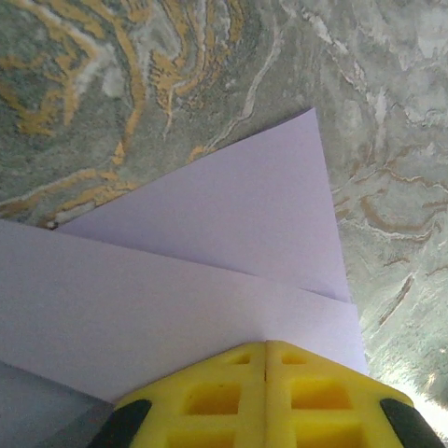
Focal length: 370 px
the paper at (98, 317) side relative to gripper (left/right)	left
